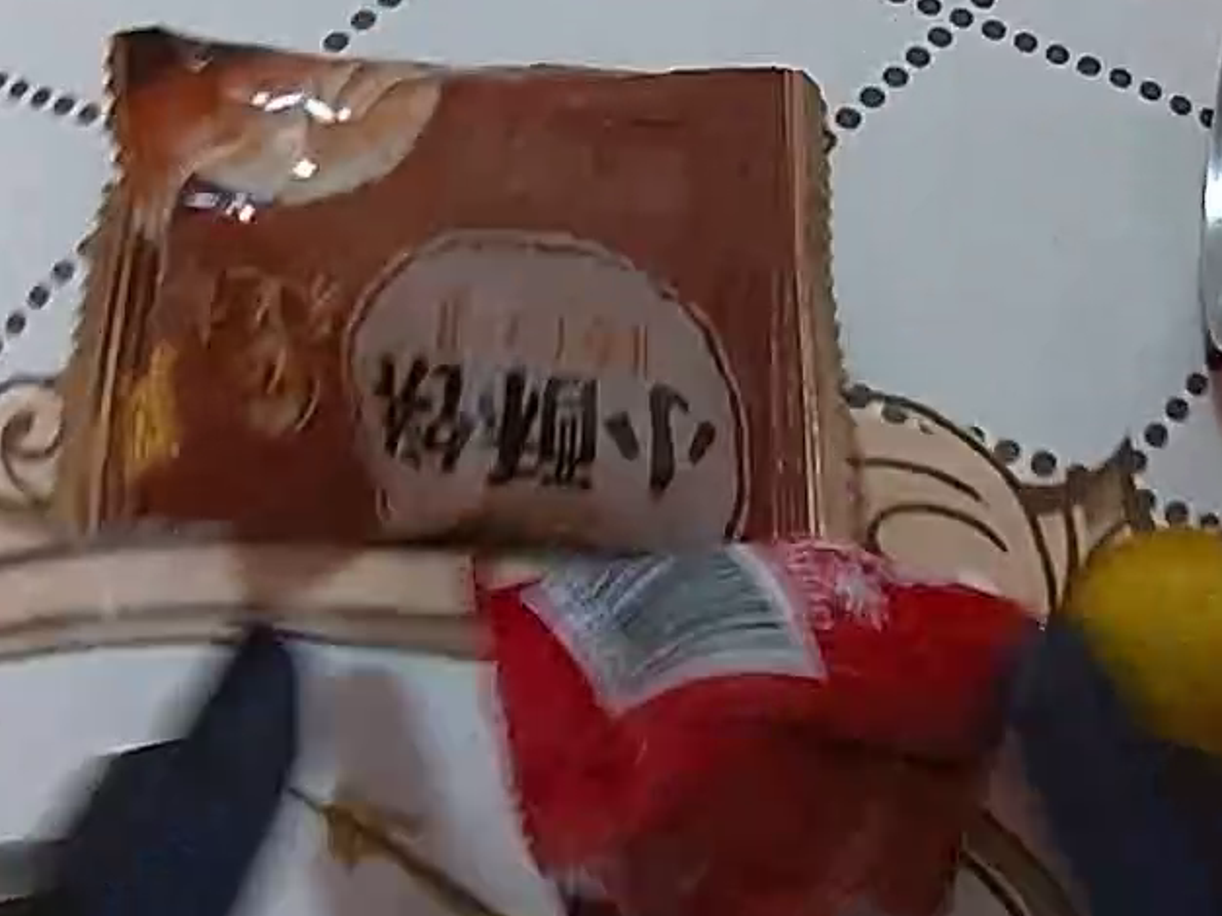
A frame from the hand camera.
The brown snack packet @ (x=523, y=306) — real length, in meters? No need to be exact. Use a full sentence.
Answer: In real life, the brown snack packet @ (x=523, y=306) is about 0.09 m long.
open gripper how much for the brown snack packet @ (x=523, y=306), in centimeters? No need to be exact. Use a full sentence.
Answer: From the image, the width of the brown snack packet @ (x=523, y=306) is estimated at 5 cm.
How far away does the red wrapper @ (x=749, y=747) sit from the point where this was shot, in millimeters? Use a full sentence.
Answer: From the lens, the red wrapper @ (x=749, y=747) is about 103 mm away.
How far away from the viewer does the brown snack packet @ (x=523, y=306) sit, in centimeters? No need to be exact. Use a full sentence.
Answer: The distance between the lens and the brown snack packet @ (x=523, y=306) is 12 cm.
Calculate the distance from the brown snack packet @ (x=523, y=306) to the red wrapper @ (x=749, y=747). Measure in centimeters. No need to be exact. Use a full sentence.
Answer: A straight line from the brown snack packet @ (x=523, y=306) to the red wrapper @ (x=749, y=747) would be 5 cm long.
